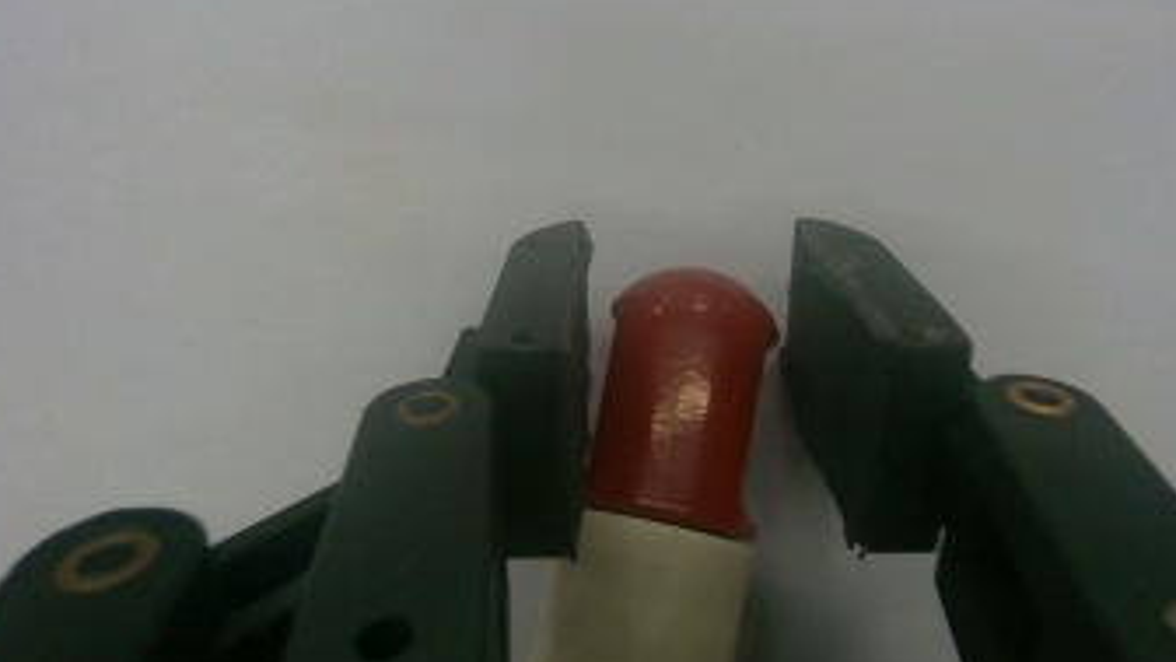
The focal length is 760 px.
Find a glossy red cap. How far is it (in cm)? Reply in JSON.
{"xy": [694, 331], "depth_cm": 8.8}
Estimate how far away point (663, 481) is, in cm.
8.3
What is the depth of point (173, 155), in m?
0.122
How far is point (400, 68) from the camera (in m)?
0.127
